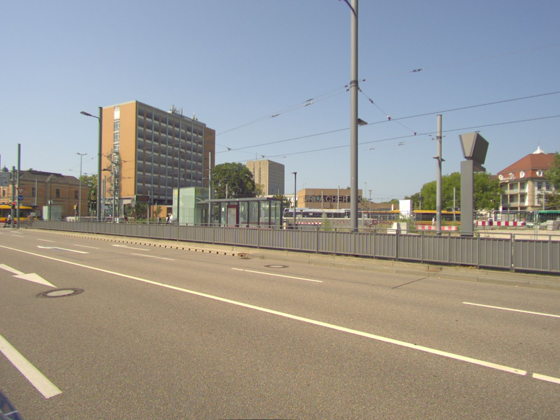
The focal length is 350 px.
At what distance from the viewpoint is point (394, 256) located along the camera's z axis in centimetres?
1080

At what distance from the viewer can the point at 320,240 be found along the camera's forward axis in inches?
489

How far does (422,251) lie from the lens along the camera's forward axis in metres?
10.3

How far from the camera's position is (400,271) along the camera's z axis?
33.1 ft

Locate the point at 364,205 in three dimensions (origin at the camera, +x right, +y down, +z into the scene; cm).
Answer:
(1851, -93, 7841)

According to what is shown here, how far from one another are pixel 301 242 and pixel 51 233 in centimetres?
2568

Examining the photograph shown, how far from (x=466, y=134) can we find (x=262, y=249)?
793cm

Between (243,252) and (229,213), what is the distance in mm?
16418

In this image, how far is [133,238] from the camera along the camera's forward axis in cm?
2053

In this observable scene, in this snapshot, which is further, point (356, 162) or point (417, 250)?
point (356, 162)

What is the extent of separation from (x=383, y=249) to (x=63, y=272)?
898 centimetres

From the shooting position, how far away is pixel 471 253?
9.54 metres

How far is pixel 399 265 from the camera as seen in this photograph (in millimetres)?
10554

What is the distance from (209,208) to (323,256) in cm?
2187

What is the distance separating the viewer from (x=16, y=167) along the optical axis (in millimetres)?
36554

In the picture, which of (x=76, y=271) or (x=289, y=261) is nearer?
(x=76, y=271)

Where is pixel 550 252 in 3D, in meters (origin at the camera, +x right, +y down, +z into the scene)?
(6.28, 0.97, 8.53)

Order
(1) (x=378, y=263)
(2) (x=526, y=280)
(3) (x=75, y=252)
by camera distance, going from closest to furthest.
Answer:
(2) (x=526, y=280)
(1) (x=378, y=263)
(3) (x=75, y=252)

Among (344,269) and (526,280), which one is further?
(344,269)

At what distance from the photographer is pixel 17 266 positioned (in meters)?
9.51

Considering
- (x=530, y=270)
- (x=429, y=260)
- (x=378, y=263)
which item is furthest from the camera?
(x=378, y=263)

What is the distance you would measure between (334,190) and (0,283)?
72700 mm

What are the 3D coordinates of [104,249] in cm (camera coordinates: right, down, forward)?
(-815, 178, 1578)
